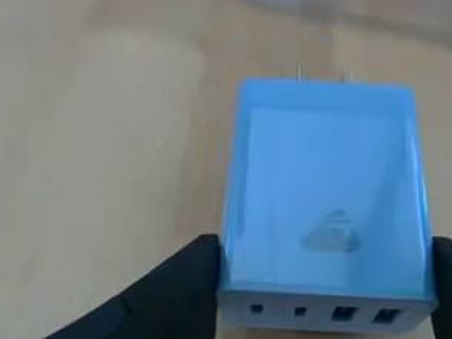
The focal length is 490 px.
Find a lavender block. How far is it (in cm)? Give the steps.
Position in the image: (327, 205)
Edges: (327, 330), (335, 82)
Apparent span = √((335 - 327)² + (330 - 82)²) = 248 px
Actual span ≈ 5.9 cm
Depth = focal length × actual span / apparent span = 490 × 5.9 / 248 = 11.7 cm
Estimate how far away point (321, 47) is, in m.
0.18
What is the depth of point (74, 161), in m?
0.15
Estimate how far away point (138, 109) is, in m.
0.17
